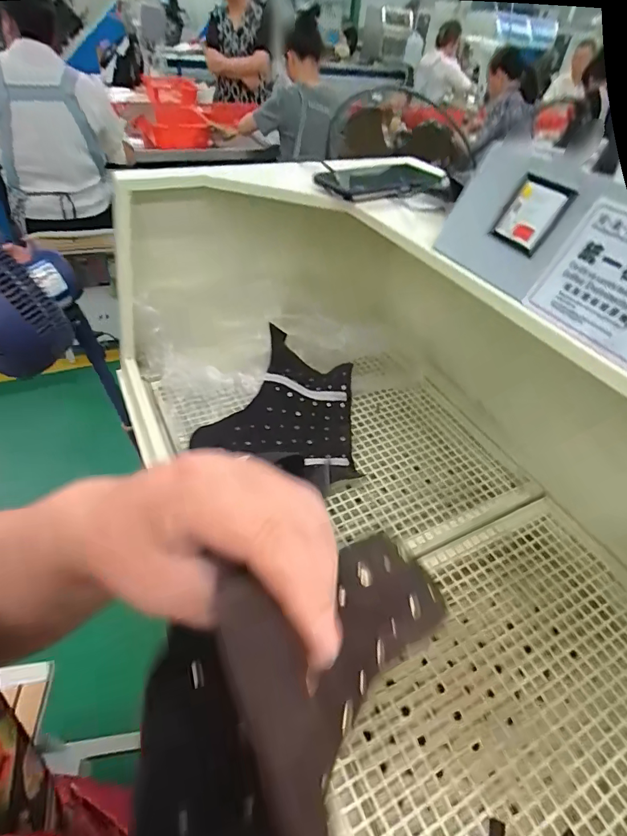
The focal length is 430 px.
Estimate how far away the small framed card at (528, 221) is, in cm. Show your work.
Opposite edges: (556, 184), (512, 245)
Real span: about 6.5 cm
Span in the image = sqrt((556 - 512)^2 + (245 - 184)^2) = 75 px
Distance from the camera = focal length * real span / span in the image = 430 * 6.5 / 75 = 37.3 cm
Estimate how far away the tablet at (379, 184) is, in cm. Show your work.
Opposite edges: (317, 185), (445, 177)
Real span: about 17.0 cm
Span in the image = sqrt((445 - 317)^2 + (185 - 177)^2) = 128 px
Distance from the camera = focal length * real span / span in the image = 430 * 17.0 / 128 = 57.1 cm
